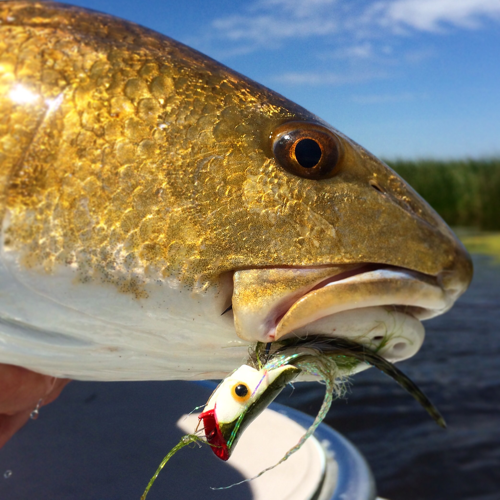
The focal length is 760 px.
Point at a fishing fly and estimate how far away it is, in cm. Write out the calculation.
Pixel: (273, 379)
Opposite edges: (141, 499), (381, 356)
Span in the image = √((381 − 141)² + (499 − 356)²) = 279 px
Actual span ≈ 7.8 cm
Depth = focal length × actual span ÷ span in the image = 760 × 7.8 ÷ 279 = 21.2 cm
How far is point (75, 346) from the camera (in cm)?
22.8
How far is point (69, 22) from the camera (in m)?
0.22
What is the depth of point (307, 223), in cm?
21.2
